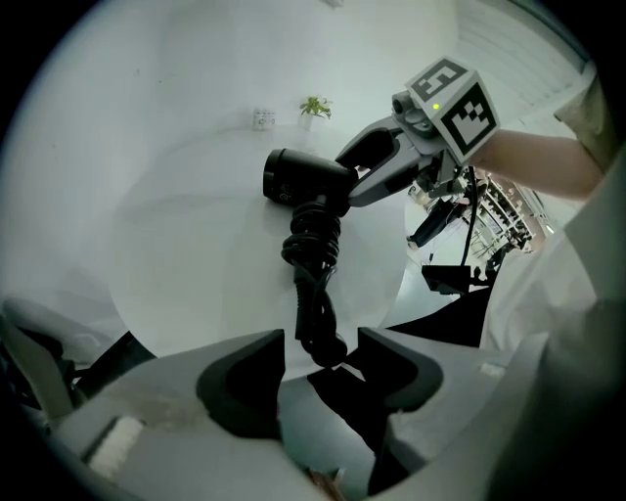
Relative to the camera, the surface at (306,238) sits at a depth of 5.0 inches.
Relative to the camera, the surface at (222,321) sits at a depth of 5.2 inches.
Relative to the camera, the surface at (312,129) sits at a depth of 19.1 inches.
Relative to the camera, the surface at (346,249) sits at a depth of 8.4 inches.
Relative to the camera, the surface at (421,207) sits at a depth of 93.5 inches.
